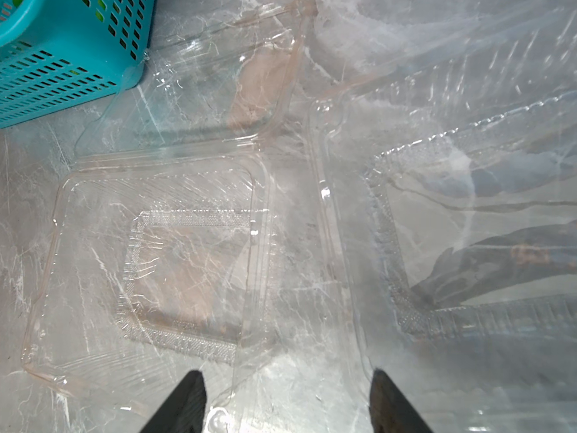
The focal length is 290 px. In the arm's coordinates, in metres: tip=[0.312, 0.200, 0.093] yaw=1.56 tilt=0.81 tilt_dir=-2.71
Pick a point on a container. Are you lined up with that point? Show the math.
Container: pixel (512, 166)
Spot straight below the gripper: (345, 350)
Gap right in the picture ≈ 0.092 m
Gap up in the picture ≈ 0.089 m
Picture right, in the arm's axes = (cos(yaw), sin(yaw)) = (cos(1.56), sin(1.56)) = (0.011, 1.000)
Picture up, in the arm's axes = (-sin(yaw), cos(yaw)) = (-1.000, 0.011)
Move = gap right · picture right + gap up · picture up = 0.092 · (0.011, 1.000) + 0.089 · (-1.000, 0.011) = (-0.088, 0.093) m
New position = tip + move = (0.312, 0.200) + (-0.088, 0.093) = (0.224, 0.293) m
Length of the move = √((-0.088)² + 0.093²) = 0.128 m
Lined up (within 0.02 m)? 0.128 ≥ 0.02, so no
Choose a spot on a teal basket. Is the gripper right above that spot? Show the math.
Teal basket: pixel (46, 70)
Spot straight below the gripper: (345, 350)
Gap right in the picture ≈ -0.238 m
Gap up in the picture ≈ 0.204 m
Picture right, in the arm's axes = (cos(yaw), sin(yaw)) = (cos(1.56), sin(1.56)) = (0.011, 1.000)
Picture up, in the arm's axes = (-sin(yaw), cos(yaw)) = (-1.000, 0.011)
Move = gap right · picture right + gap up · picture up = -0.238 · (0.011, 1.000) + 0.204 · (-1.000, 0.011) = (-0.207, -0.236) m
New position = tip + move = (0.312, 0.200) + (-0.207, -0.236) = (0.105, -0.036) m
Length of the move = √((-0.207)² + (-0.236)²) = 0.314 m
Lined up (within 0.02 m)? 0.314 ≥ 0.02, so no
